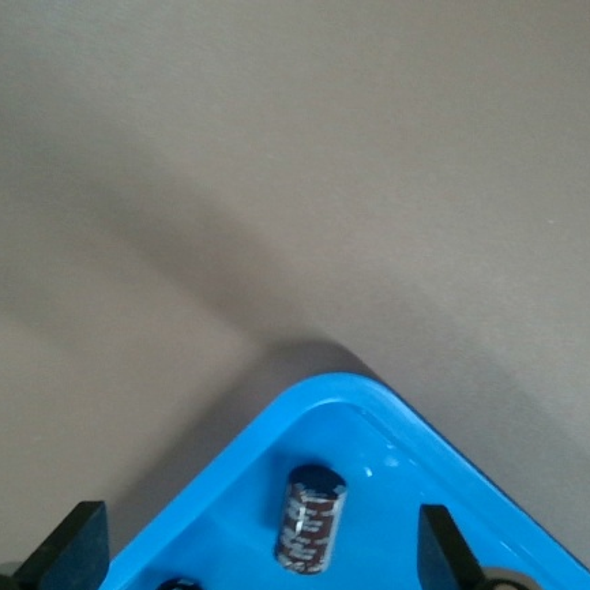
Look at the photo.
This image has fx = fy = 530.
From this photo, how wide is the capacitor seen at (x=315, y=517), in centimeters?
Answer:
2.7 cm
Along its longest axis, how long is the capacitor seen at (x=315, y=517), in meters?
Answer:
0.054 m
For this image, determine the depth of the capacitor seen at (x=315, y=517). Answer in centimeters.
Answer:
24.9 cm
